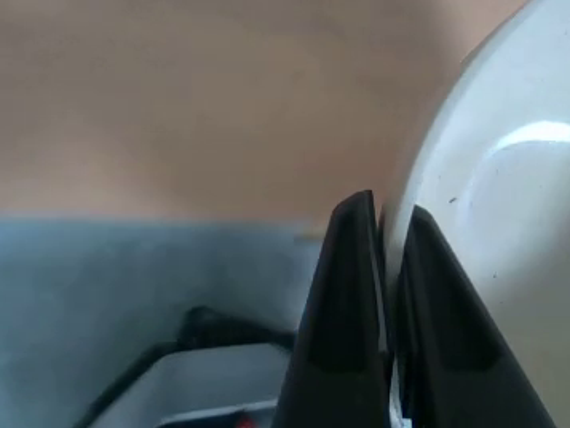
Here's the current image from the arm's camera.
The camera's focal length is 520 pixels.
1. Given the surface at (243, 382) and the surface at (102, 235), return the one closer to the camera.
Looks like the surface at (243, 382).
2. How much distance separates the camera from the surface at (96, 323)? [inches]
About 35.1 inches.
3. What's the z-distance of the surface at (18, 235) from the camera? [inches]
It's 33.2 inches away.
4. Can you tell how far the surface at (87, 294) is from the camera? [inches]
Around 34.8 inches.
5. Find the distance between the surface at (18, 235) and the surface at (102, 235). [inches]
About 4.7 inches.
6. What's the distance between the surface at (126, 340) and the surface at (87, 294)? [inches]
Around 4.1 inches, point to point.
